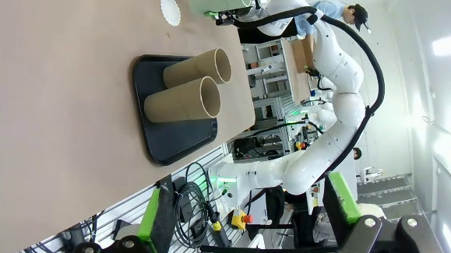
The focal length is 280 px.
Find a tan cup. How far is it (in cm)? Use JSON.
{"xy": [193, 100], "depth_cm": 54.9}
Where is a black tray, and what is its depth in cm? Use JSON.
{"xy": [170, 140], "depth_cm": 68.0}
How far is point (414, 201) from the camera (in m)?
4.168
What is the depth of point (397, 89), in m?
4.561
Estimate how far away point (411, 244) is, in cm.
7.5
